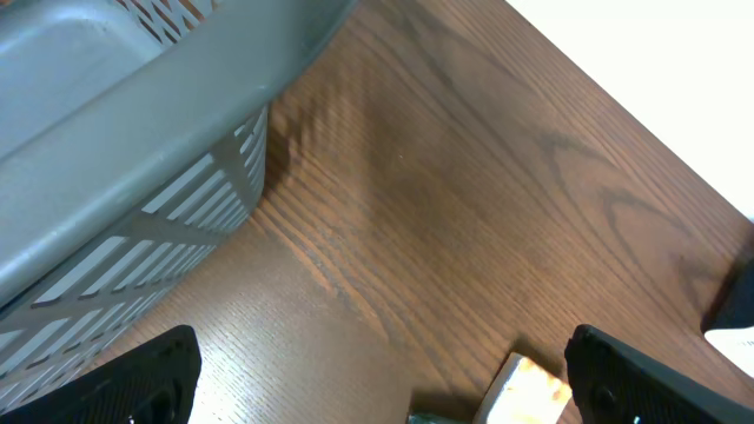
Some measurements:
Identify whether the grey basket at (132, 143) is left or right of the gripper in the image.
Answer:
Should be left.
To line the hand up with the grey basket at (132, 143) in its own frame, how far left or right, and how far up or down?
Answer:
Move the gripper 5.0 cm left and 5.1 cm up.
